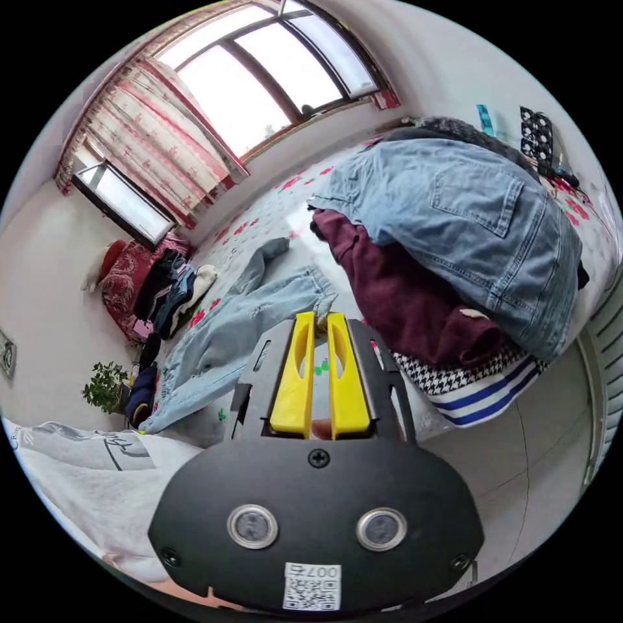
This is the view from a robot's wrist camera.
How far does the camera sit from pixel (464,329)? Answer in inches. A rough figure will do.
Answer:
8in.
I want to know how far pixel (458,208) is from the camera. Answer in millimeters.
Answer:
210mm.
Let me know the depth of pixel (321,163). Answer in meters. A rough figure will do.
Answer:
1.29m.
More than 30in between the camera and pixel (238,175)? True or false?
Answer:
True.
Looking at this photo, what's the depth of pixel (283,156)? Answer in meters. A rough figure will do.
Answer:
1.34m.
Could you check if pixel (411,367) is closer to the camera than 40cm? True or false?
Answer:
True.
